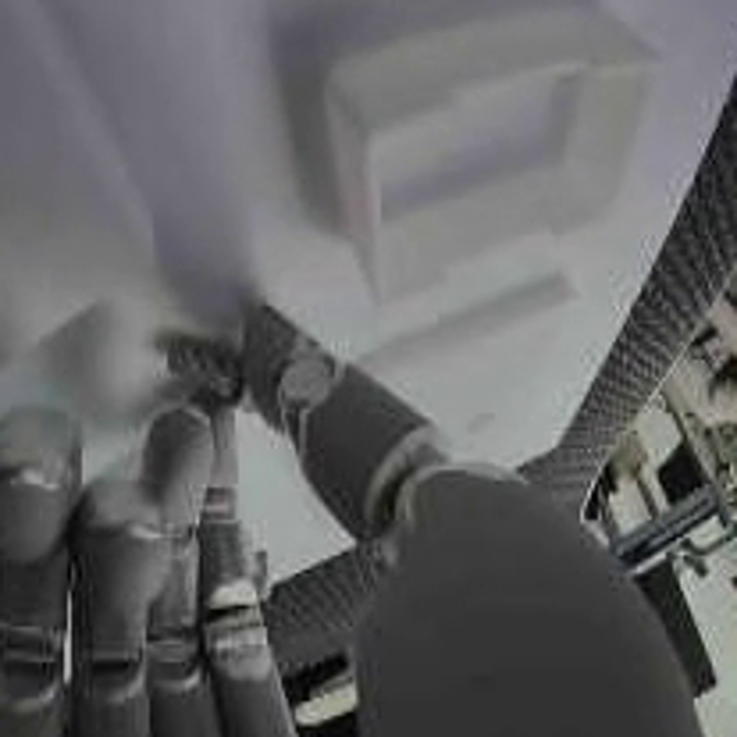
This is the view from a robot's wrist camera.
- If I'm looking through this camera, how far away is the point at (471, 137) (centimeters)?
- 11.1 cm
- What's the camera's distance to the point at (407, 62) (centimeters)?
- 8.8 cm
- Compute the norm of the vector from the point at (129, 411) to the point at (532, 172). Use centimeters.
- 12.1 cm
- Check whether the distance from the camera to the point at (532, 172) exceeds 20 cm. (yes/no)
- no
